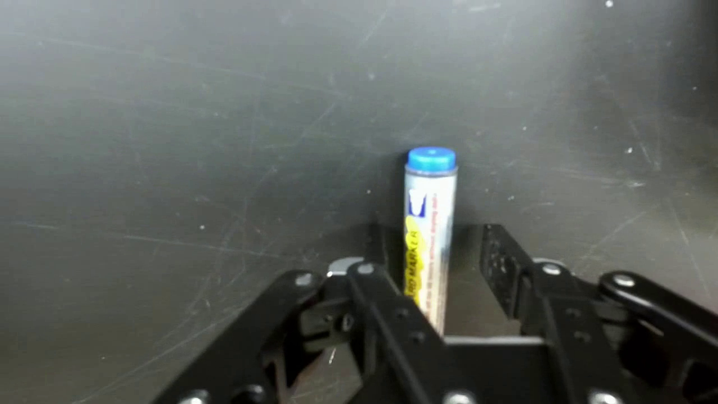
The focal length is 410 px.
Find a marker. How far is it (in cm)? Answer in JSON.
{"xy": [429, 171], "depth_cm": 14.9}
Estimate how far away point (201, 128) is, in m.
0.149
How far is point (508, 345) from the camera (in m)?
0.096
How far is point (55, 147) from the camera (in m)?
0.144
